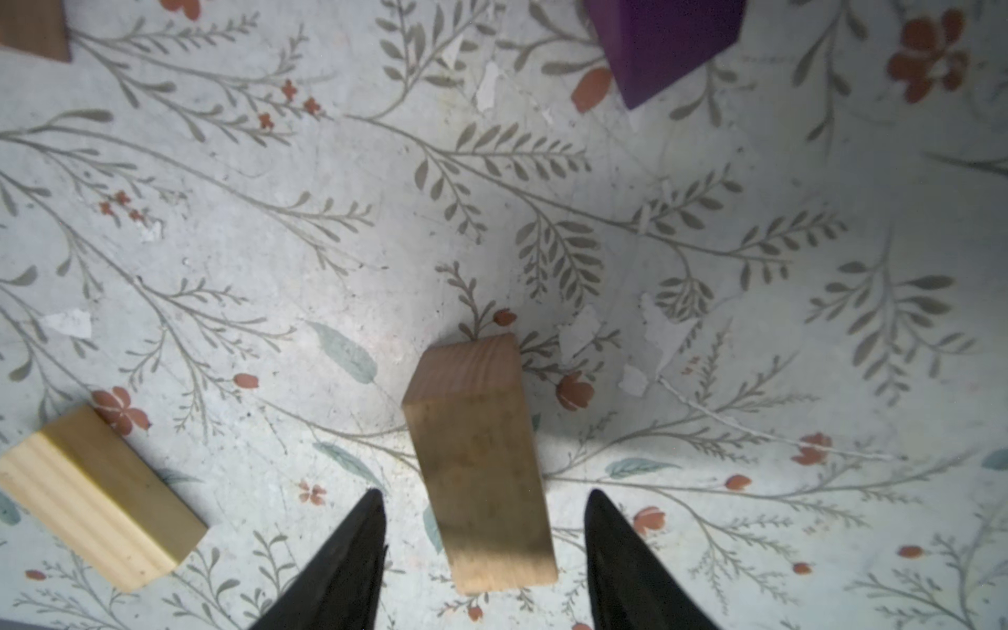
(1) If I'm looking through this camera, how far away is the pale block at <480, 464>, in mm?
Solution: Close to 87 mm.
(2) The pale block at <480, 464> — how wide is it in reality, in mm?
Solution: 29 mm, roughly.
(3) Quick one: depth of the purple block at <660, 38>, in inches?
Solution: The purple block at <660, 38> sits about 3.0 in away.
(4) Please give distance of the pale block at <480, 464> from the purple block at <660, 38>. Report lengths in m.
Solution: My estimate is 0.100 m.
